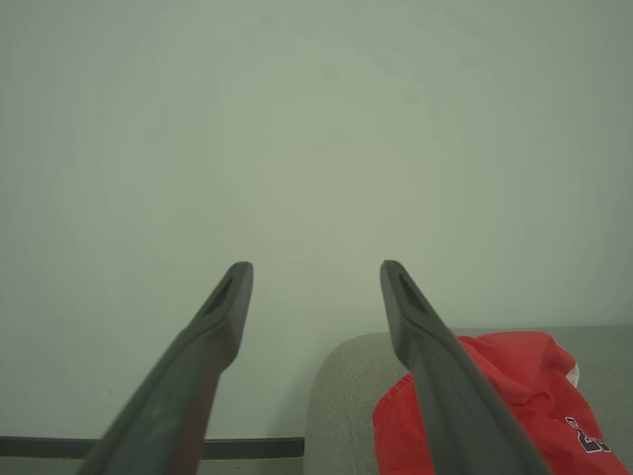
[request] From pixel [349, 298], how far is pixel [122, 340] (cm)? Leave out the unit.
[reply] 38.7
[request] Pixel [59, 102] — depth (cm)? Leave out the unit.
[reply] 44.1
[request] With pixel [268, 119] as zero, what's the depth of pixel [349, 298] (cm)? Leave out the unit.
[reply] 7.3
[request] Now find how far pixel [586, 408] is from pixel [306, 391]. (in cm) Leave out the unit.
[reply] 43.3
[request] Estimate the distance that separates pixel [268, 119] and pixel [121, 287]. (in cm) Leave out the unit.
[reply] 34.5
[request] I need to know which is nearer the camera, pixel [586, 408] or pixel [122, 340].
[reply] pixel [586, 408]
